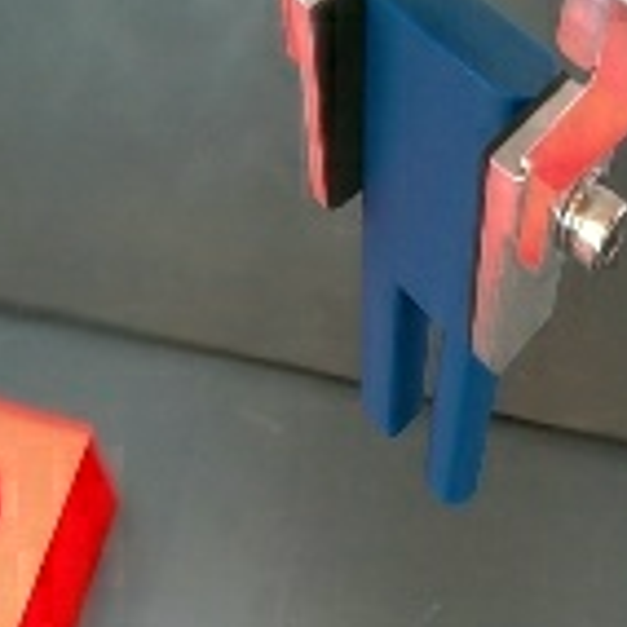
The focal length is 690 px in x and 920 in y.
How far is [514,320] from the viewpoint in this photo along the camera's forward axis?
0.12 m

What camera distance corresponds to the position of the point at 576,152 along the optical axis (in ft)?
0.34

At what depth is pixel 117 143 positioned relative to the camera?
1.312 ft

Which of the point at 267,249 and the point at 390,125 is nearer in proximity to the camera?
the point at 390,125

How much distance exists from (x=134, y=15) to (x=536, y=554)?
0.992 feet

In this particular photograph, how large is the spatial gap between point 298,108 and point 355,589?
19.1 centimetres

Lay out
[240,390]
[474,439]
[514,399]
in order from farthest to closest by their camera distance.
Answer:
[240,390] > [514,399] > [474,439]

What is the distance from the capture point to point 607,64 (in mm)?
100

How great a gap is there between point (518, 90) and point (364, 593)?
10.45 inches

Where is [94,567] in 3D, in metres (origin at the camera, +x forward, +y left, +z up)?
(0.352, 0.108, -0.096)

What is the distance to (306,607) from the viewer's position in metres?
0.34

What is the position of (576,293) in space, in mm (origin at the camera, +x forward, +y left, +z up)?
(358, -141, 8)

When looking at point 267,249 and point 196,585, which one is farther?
point 267,249

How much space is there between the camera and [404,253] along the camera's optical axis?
14.9 cm

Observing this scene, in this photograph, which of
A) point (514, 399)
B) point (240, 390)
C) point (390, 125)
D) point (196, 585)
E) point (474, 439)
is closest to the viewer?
point (390, 125)

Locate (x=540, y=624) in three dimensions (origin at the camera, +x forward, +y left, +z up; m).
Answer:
(0.326, -0.113, -0.117)

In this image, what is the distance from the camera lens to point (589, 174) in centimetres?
10.8

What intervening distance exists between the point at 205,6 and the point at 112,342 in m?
0.15

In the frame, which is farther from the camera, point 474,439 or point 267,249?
point 267,249

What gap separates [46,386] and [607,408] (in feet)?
1.03

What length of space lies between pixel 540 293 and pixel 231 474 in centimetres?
27.3

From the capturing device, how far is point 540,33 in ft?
1.14

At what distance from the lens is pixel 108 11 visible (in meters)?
0.39
